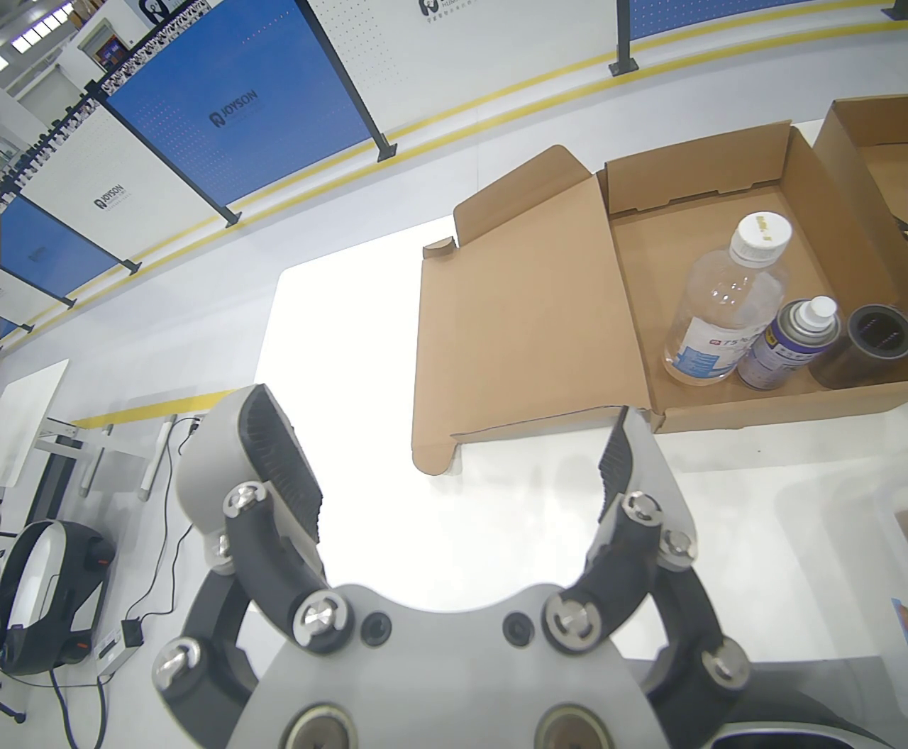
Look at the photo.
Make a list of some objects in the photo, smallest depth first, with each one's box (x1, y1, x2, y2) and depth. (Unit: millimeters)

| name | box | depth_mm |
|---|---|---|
| clear plastic bottle | [663, 212, 792, 386] | 227 |
| spray can | [737, 296, 841, 390] | 236 |
| open cardboard box | [412, 123, 908, 475] | 380 |
| white power strip | [94, 619, 144, 677] | 1292 |
| white partition panel | [311, 0, 617, 131] | 1811 |
| blue partition panel | [109, 0, 370, 205] | 1969 |
| white partition panel | [23, 108, 217, 259] | 2375 |

